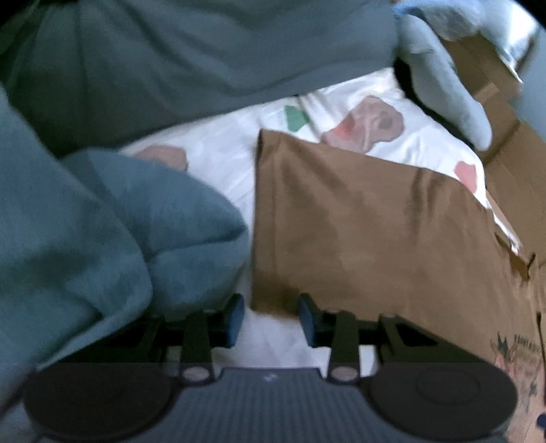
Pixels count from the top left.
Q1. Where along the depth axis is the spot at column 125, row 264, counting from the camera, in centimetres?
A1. Estimated at 12 cm.

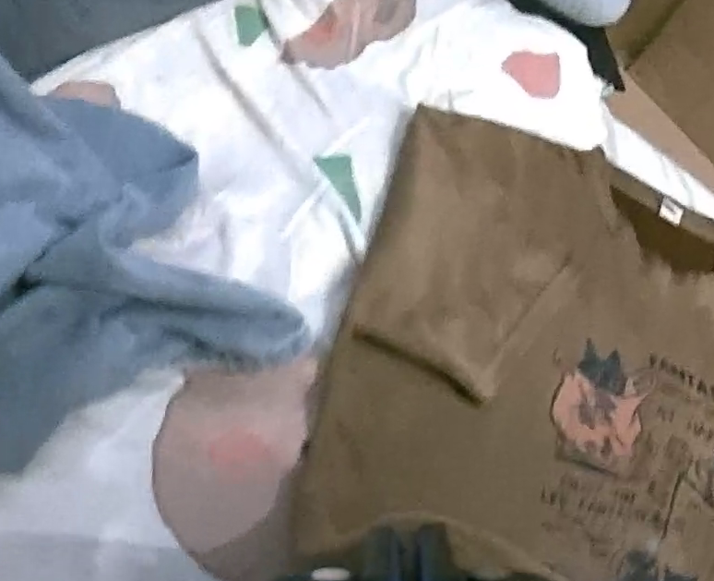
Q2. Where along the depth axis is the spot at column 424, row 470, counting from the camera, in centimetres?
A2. Estimated at 43 cm.

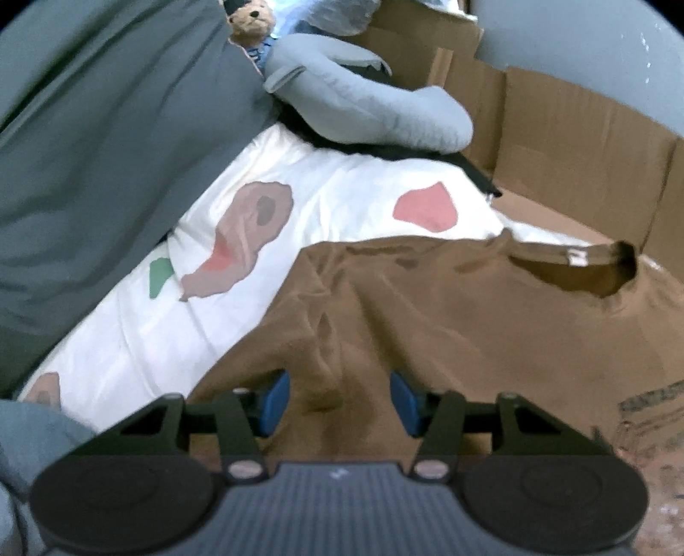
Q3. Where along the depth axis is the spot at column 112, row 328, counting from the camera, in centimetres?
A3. Estimated at 25 cm.

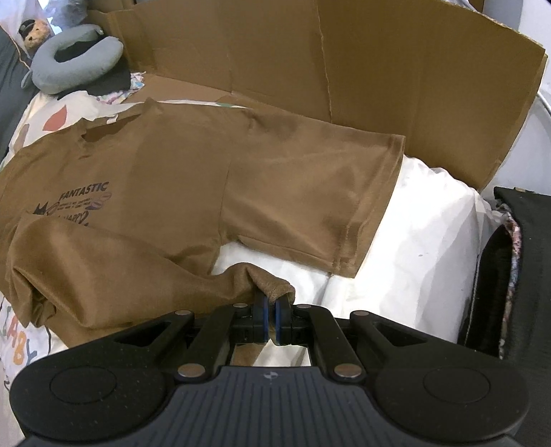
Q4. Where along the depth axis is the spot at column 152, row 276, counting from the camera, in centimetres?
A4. Estimated at 17 cm.

